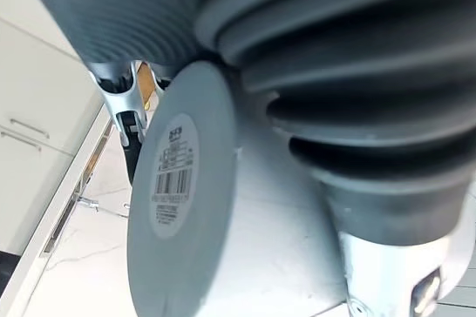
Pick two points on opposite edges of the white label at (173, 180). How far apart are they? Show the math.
True span ≈ 4.2 cm
Endpoints: (165, 237), (183, 114)
Span in the image = sqrt((183 - 165)^2 + (237 - 114)^2) = 124 px
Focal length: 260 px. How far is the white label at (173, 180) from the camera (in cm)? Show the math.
Depth = focal length * true span / span in the image = 260 * 4.2 / 124 = 8.8 cm
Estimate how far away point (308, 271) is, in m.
0.08
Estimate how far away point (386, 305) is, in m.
0.08
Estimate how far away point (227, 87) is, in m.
0.07
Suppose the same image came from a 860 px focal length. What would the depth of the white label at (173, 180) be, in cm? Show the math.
Depth = focal length * true span / span in the image = 860 * 4.2 / 124 = 29.1 cm
